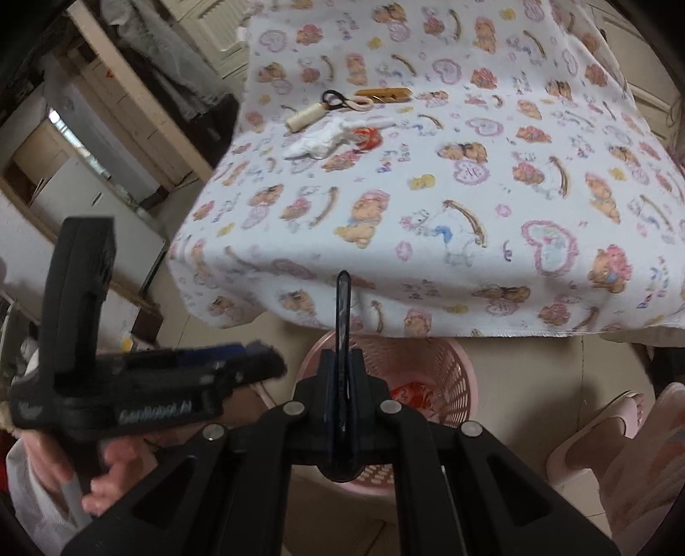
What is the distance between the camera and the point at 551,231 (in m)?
0.103

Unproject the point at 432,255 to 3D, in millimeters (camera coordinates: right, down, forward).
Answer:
(47, -17, 129)

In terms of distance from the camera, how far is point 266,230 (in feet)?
0.612

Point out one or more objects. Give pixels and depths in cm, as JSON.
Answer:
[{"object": "table", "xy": [428, 257], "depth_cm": 13.0}, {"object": "crumpled white tissue", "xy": [326, 139], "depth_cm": 20.0}, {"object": "wooden clip", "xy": [383, 93], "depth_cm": 22.8}]

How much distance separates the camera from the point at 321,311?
225mm

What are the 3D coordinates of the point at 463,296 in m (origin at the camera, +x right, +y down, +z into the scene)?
(0.074, 0.004, 0.147)

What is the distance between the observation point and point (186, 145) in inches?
18.26

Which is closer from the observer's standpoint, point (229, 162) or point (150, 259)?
point (229, 162)

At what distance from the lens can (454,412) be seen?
1.113ft

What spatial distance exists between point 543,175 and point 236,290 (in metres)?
0.274

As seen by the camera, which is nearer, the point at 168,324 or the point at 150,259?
the point at 168,324

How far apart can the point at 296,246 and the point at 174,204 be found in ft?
6.582

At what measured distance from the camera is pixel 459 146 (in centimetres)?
16.0

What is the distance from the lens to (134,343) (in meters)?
0.728

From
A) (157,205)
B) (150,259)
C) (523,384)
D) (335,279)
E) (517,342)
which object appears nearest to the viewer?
(335,279)

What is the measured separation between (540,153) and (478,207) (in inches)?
3.34

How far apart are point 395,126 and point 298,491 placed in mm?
648

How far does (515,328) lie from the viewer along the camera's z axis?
157 mm
